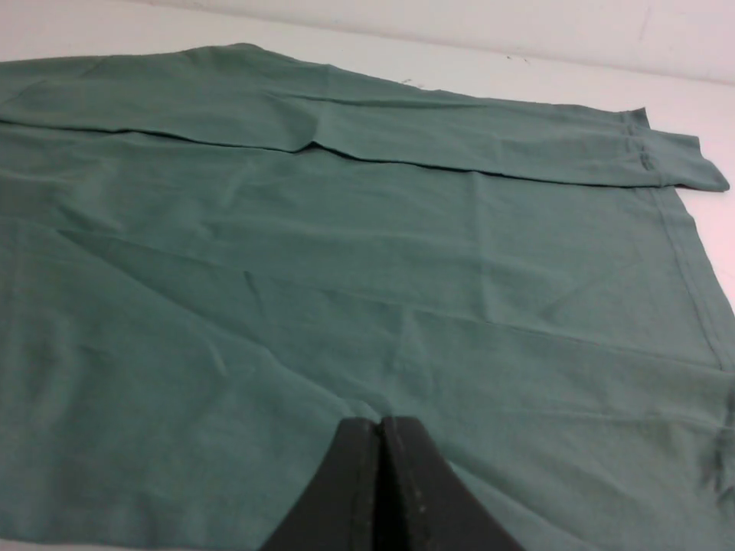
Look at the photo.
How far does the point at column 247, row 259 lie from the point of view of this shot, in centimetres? 40.4 centimetres.
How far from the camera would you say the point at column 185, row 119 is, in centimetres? 55.1 centimetres.
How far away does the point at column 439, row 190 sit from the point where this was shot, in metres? 0.494 metres.
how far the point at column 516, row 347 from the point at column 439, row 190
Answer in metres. 0.168 metres.
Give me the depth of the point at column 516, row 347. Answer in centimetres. 36.0 centimetres.
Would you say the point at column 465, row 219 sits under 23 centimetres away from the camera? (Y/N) N.
